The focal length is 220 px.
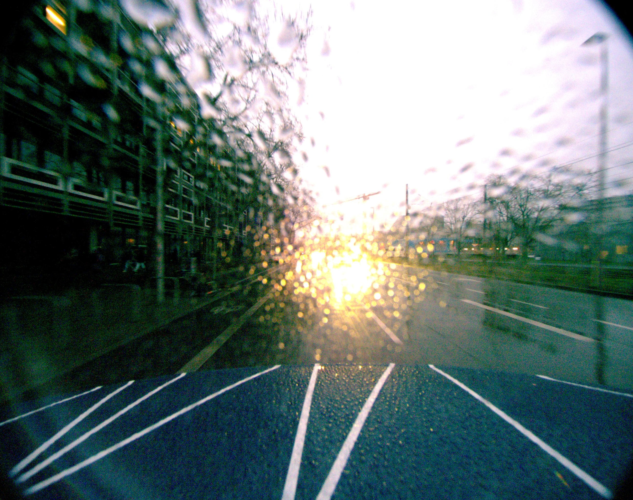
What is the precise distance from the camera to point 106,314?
6.17 metres

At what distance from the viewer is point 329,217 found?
5331 cm

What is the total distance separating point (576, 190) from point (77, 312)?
72.4 metres

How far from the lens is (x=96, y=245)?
1431 cm

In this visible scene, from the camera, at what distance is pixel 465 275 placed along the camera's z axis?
526 inches

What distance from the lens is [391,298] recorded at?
7849 millimetres

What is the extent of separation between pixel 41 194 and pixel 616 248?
2309 inches

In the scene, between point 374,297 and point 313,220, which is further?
point 313,220

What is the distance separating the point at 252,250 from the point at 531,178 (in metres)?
69.3

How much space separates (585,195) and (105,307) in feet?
248

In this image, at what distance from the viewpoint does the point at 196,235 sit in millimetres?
26462

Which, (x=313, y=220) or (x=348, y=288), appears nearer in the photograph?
(x=348, y=288)

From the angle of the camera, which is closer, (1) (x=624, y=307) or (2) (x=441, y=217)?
(1) (x=624, y=307)

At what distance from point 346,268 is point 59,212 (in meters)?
20.4

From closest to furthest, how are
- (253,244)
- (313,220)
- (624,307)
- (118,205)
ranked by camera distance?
(624,307) < (118,205) < (253,244) < (313,220)

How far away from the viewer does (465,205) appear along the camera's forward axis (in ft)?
190

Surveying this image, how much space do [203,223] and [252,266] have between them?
9011mm

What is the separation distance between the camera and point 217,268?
58.3 feet

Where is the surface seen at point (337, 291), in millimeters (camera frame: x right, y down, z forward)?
(858, 1665, 9445)

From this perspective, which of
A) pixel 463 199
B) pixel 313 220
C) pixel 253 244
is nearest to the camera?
pixel 253 244

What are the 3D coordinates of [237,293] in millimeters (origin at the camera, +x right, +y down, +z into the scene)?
(-3600, 1805, 9920)

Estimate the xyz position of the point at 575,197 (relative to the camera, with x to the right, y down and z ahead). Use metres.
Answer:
(55.21, -11.78, 47.56)

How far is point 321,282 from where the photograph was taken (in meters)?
12.3
